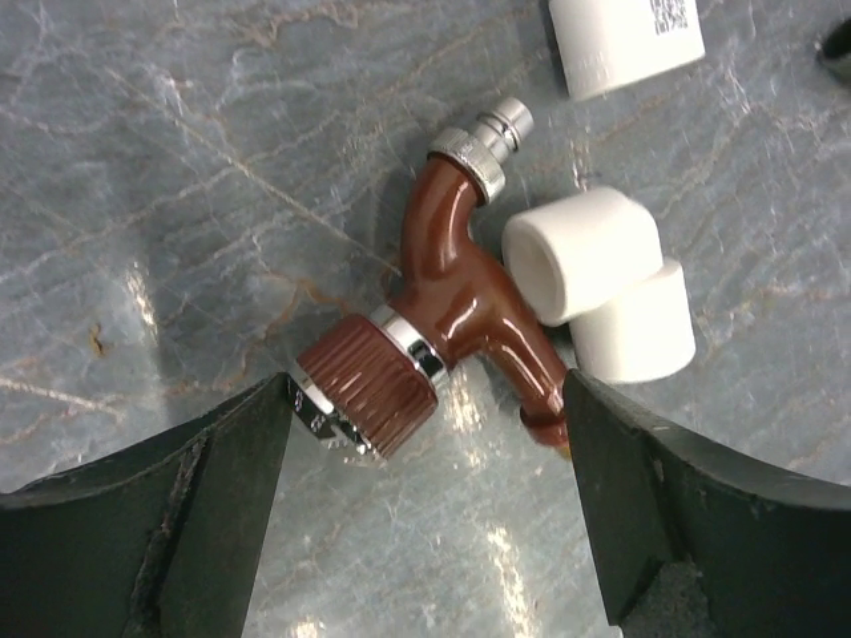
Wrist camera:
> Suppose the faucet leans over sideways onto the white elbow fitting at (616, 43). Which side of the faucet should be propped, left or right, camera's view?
right
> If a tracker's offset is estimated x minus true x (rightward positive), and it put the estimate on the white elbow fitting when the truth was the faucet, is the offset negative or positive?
positive
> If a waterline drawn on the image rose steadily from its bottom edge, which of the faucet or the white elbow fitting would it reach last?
the white elbow fitting
